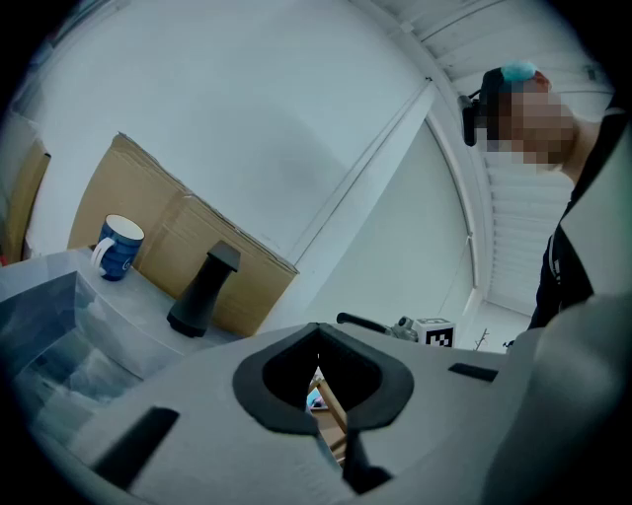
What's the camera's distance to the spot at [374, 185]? 445 millimeters
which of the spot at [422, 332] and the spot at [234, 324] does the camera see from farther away the spot at [234, 324]
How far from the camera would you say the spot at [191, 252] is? 263 millimeters
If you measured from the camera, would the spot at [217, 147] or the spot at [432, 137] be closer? the spot at [217, 147]
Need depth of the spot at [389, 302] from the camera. 846 millimeters
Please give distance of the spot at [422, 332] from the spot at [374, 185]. 430 millimeters
